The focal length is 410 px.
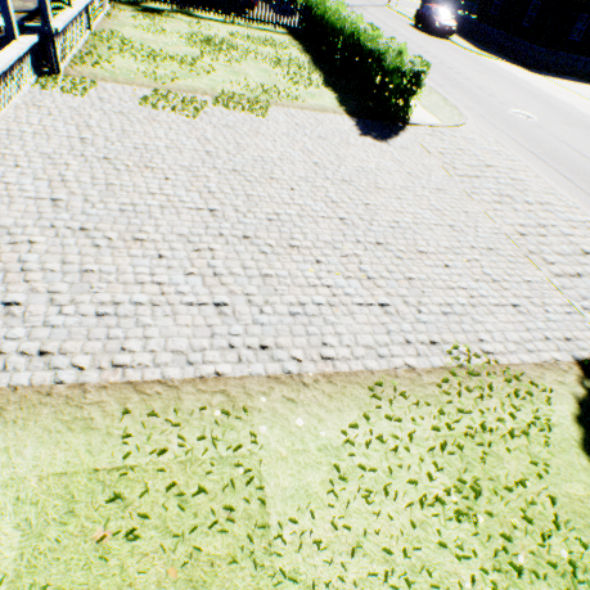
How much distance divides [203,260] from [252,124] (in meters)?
6.21

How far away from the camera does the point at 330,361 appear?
17.4 ft

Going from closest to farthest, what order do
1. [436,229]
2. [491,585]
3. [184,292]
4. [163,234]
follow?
[491,585]
[184,292]
[163,234]
[436,229]

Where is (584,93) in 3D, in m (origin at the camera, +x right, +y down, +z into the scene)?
(18.28, -12.70, 25.66)

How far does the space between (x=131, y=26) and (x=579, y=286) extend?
18005 millimetres

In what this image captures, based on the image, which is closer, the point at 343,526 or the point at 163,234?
the point at 343,526

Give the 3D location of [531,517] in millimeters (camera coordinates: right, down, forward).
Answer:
(2491, 2340, 4148)

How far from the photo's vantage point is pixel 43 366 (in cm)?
458

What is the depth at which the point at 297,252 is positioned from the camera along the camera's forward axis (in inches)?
278

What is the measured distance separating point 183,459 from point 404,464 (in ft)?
7.63

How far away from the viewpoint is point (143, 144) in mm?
9099

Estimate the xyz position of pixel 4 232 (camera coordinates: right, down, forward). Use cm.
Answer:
(-419, -90, 616)

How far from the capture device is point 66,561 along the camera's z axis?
129 inches

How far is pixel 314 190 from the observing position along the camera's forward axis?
890cm

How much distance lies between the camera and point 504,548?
384 cm

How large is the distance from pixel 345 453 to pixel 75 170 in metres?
6.97

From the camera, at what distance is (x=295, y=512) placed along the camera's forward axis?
151 inches

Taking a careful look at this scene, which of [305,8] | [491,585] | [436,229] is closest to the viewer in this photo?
[491,585]

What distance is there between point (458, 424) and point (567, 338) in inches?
122

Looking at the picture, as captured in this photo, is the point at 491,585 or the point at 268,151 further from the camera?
the point at 268,151

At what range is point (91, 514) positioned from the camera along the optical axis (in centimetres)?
356

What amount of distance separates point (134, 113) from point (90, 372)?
7.84 metres
